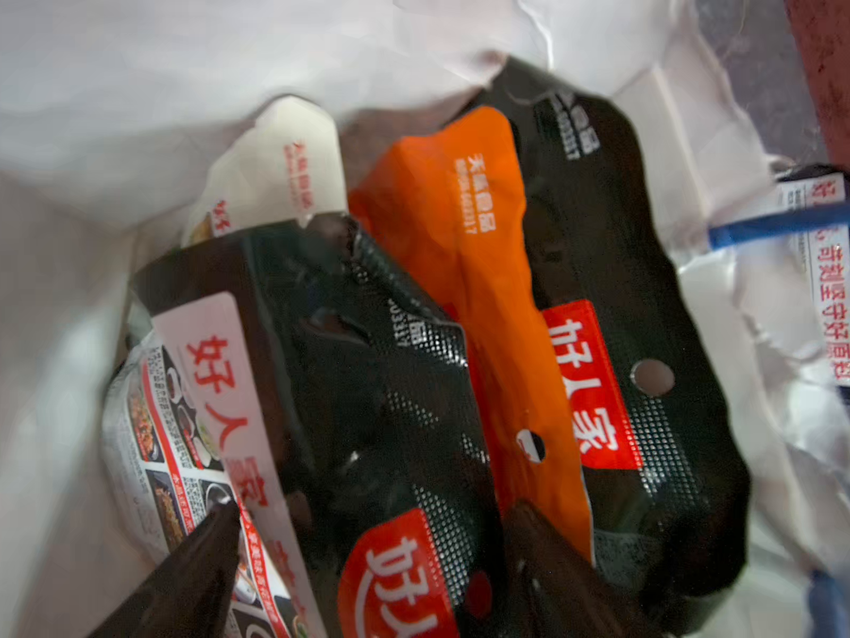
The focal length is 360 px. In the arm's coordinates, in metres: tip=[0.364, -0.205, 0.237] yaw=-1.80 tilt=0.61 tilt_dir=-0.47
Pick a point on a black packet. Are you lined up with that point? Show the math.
Black packet: at (366, 400)
Spot straight below the gripper: (372, 518)
Offset right in the image ≈ -0.005 m
Offset up in the image ≈ 0.031 m
Image right, in the arm's axes = (cos(yaw), sin(yaw)) = (cos(-1.80), sin(-1.80)) = (-0.227, -0.974)
Image up, in the arm's axes = (-sin(yaw), cos(yaw)) = (0.974, -0.227)
Move = offset right × image right + offset up × image up = -0.005 × (-0.227, -0.974) + 0.031 × (0.974, -0.227) = (0.031, -0.002) m
Target = tip + move = (0.364, -0.205) + (0.031, -0.002) = (0.395, -0.207) m
Distance to move = √(0.031² + (-0.002)²) = 0.031 m
Lined up (within 0.02 m)? 0.031 ≥ 0.02, so no
